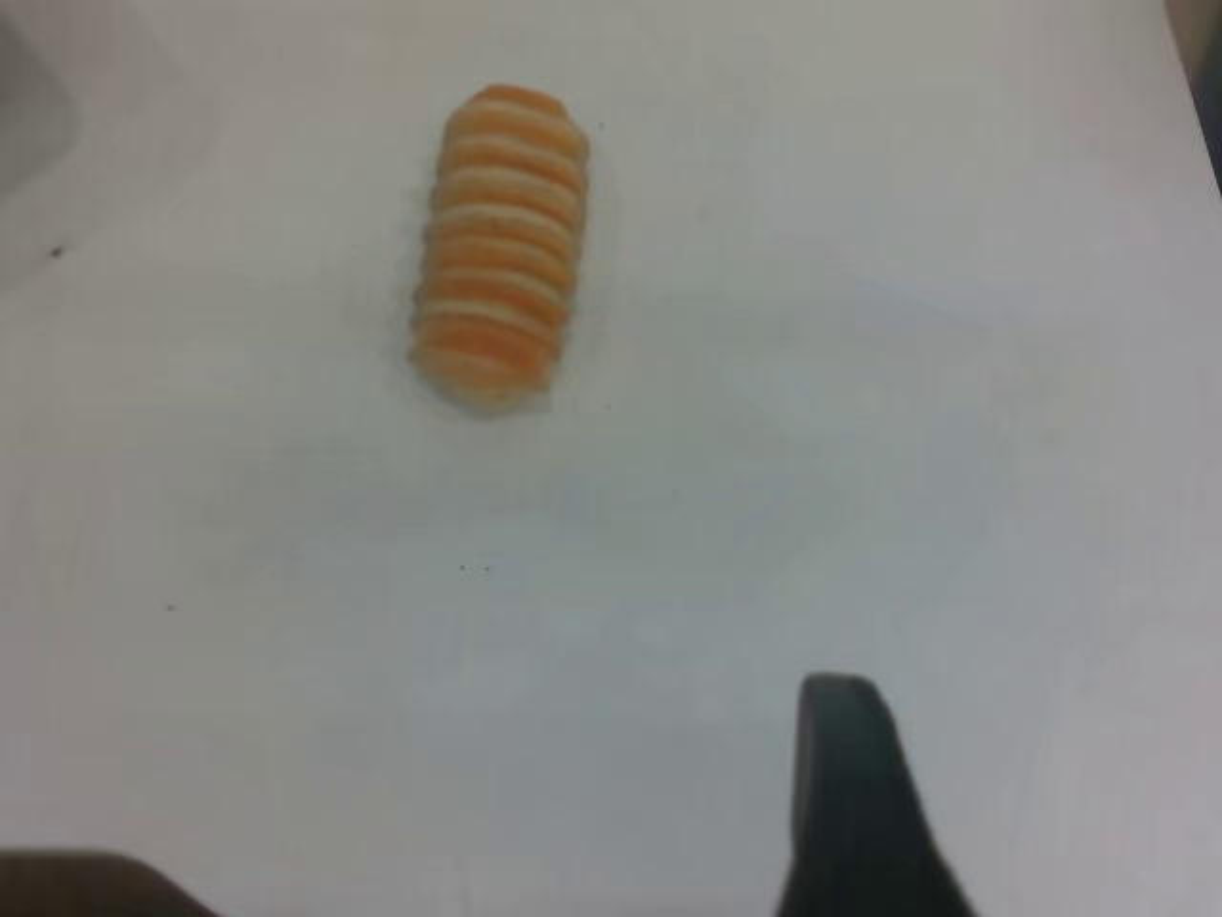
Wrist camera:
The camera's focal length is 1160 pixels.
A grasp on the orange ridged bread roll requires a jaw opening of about 6.2 cm.
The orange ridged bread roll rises 4.6 cm from the table.
